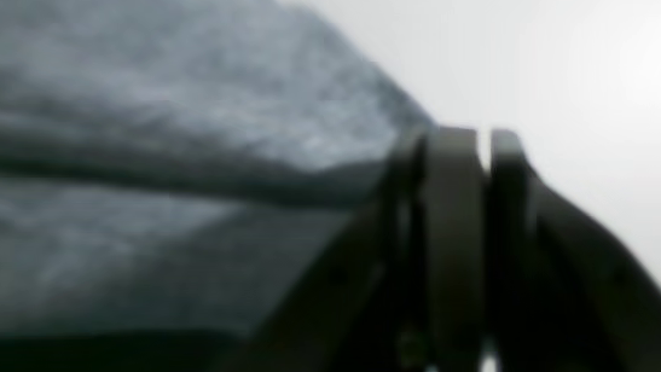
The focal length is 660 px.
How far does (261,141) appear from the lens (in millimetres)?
208

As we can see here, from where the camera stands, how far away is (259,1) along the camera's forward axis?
21.4cm

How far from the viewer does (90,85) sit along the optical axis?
0.673 ft

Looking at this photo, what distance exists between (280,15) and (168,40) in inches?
1.30

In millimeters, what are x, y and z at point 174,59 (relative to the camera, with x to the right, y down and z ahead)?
(-43, -36, 209)

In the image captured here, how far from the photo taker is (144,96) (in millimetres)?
206

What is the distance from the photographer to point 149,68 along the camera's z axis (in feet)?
0.682

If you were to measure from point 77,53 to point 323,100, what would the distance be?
6.7cm

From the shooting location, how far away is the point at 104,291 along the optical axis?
194 millimetres

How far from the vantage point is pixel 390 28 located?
0.718ft

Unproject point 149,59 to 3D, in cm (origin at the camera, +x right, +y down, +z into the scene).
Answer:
(-4.9, -3.6, 20.8)

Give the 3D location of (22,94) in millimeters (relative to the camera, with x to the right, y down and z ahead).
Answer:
(-80, -24, 203)

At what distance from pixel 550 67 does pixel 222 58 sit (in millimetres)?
108

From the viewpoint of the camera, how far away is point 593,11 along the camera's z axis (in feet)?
0.751

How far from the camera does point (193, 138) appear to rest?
0.676 feet
